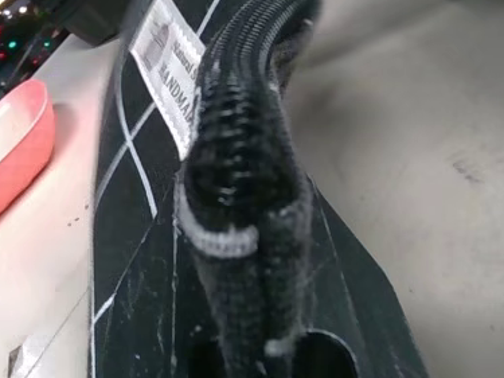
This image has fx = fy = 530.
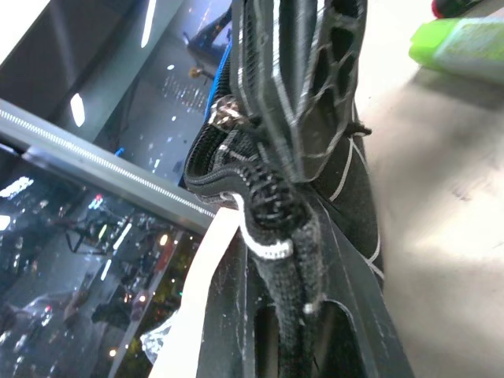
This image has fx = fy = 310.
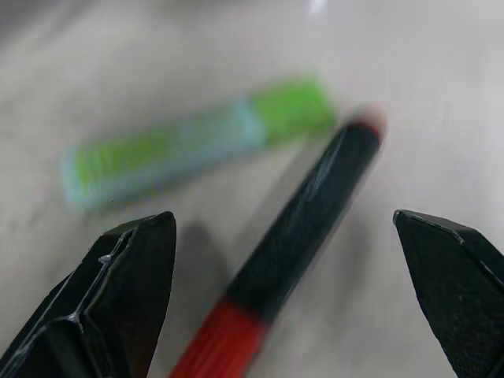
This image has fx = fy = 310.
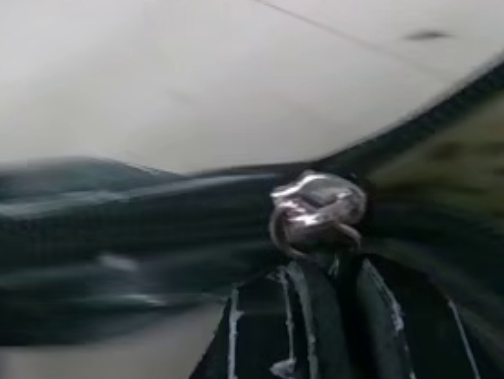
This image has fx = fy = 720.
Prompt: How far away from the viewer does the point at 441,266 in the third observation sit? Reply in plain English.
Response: Somewhere near 7.6 cm.

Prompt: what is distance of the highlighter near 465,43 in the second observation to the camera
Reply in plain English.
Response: Roughly 14.9 cm.

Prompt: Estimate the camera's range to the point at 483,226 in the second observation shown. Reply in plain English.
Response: That's 10.3 cm.

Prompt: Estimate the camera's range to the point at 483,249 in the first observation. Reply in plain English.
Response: About 11.6 cm from the camera.

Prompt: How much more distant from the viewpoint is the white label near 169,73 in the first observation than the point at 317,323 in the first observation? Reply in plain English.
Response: The white label near 169,73 in the first observation sits 6.4 cm further back.

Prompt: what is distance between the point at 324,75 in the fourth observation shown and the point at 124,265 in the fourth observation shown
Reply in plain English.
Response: About 17.7 cm apart.

